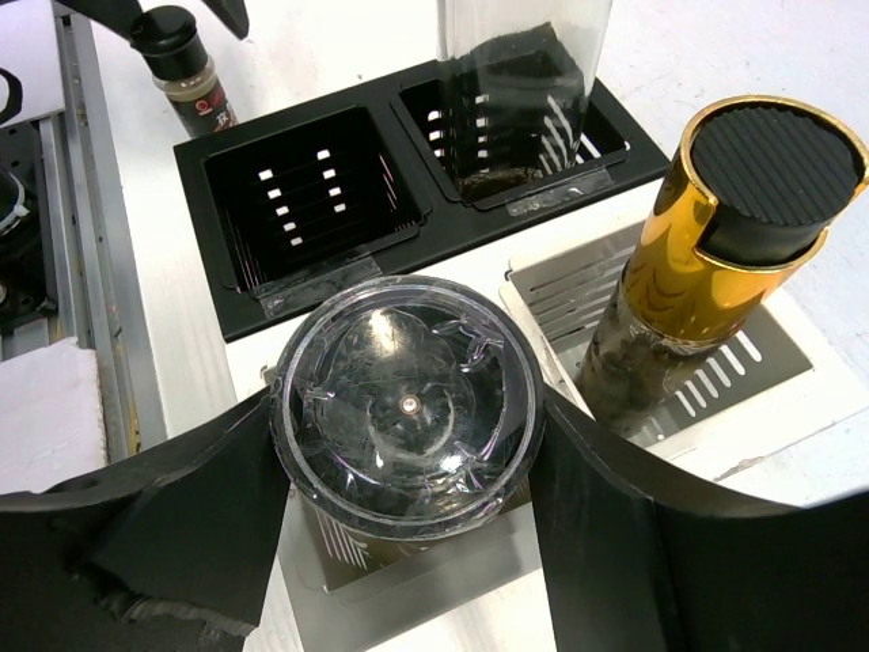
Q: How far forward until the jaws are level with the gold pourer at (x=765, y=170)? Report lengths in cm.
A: 2.9 cm.
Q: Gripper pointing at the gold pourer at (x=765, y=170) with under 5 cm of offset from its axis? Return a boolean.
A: False
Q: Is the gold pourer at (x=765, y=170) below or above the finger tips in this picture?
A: Above.
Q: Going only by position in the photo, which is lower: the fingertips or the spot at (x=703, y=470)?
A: The spot at (x=703, y=470).
